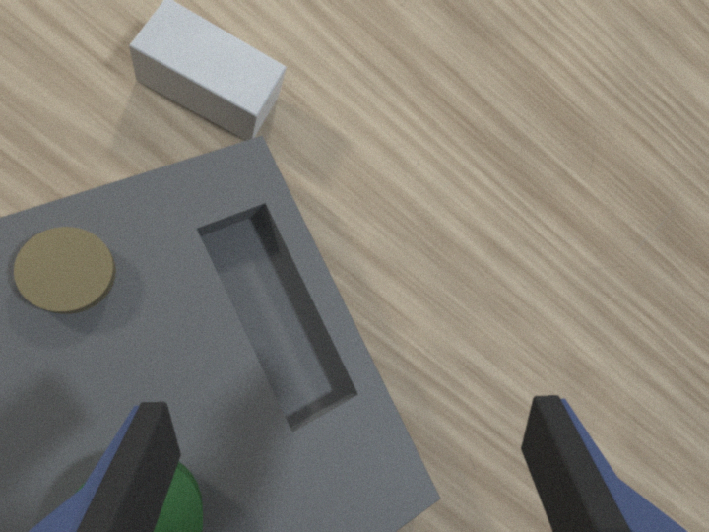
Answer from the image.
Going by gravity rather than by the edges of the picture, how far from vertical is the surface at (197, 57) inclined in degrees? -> 90
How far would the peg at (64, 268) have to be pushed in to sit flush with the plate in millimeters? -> 7
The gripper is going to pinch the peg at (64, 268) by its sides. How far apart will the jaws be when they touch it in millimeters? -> 30
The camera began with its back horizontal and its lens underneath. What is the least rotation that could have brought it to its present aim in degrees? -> 22
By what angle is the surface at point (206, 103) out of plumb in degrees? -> 0
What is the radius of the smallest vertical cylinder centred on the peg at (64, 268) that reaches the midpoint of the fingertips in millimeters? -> 97
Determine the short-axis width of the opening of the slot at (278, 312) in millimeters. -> 30
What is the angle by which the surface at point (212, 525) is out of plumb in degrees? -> 90
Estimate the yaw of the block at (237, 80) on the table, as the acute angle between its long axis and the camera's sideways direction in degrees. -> 24
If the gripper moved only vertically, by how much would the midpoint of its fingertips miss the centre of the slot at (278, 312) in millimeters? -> 39
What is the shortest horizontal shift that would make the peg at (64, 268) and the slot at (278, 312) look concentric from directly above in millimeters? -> 76
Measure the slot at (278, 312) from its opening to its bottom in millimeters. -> 13
